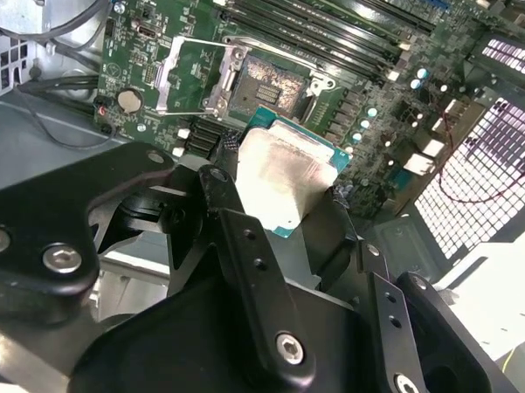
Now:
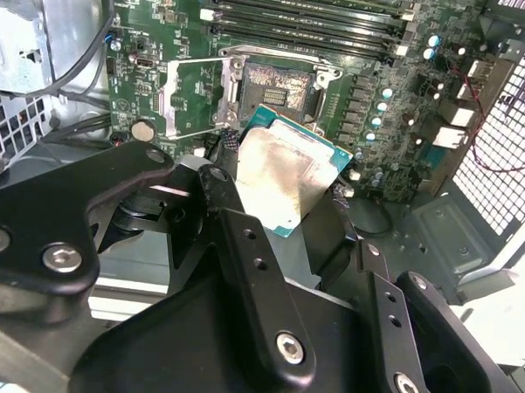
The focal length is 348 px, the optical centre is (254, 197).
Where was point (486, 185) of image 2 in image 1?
[443, 212]
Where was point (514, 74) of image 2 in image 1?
[483, 118]
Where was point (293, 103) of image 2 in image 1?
[284, 103]
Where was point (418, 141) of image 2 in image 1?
[390, 163]
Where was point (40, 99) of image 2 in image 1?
[25, 44]
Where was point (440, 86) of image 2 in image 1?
[419, 115]
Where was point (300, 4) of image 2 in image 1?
[310, 11]
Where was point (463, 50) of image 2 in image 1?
[445, 87]
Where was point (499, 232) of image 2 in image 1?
[448, 256]
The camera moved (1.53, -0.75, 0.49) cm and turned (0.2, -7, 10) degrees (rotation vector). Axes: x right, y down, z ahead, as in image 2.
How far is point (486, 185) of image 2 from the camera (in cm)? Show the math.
In image 1: (443, 212)
Lens distortion: small
Corrected for the turn = (443, 212) rotated by (-0.2, 7, -10) degrees = (502, 175)
Parallax in x = 502 - 486 = 16 px
Pixels from centre = 502 - 254 = 248 px
Depth = (focal length * move right - pixels from centre * move ahead) / parallax = (348 * 1.53 - 248 * 0.49) / 16 = (532.44 - 121.52) / 16 = 410.92 / 16 = 25.7 cm
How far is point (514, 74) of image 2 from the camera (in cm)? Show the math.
In image 1: (483, 118)
Lens distortion: small
Corrected for the turn = (483, 118) rotated by (-0.2, 7, -10) degrees = (530, 66)
Parallax in x = 530 - 514 = 16 px
Pixels from centre = 530 - 254 = 276 px
Depth = (focal length * move right - pixels from centre * move ahead) / parallax = (348 * 1.53 - 276 * 0.49) / 16 = (532.44 - 135.24) / 16 = 397.2 / 16 = 24.8 cm
